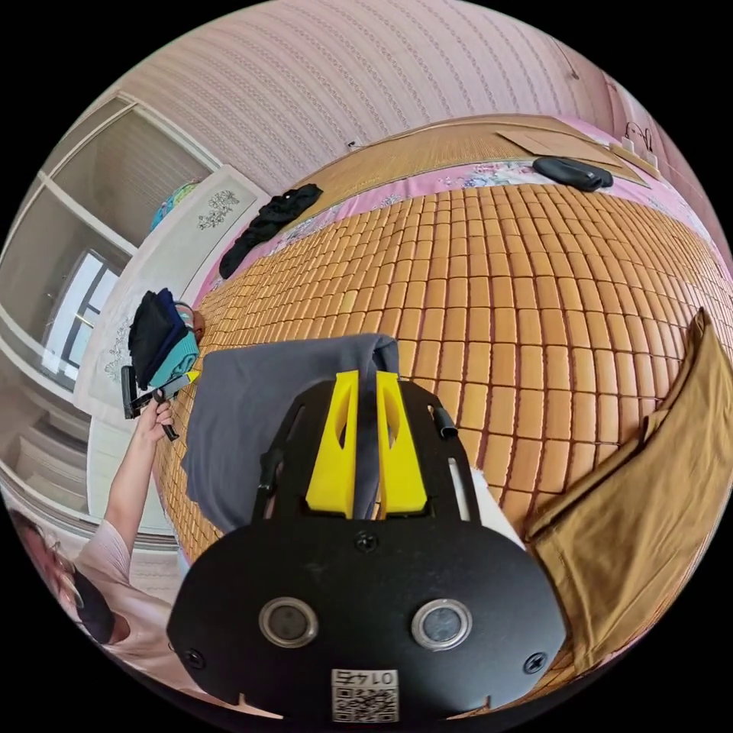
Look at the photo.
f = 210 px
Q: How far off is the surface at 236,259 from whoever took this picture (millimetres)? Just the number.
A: 701
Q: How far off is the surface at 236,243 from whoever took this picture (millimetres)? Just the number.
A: 716
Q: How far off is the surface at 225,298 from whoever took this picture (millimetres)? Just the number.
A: 594
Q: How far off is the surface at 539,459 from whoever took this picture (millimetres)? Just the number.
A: 113
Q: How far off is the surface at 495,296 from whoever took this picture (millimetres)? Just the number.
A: 172
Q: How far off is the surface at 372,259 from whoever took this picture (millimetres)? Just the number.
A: 281
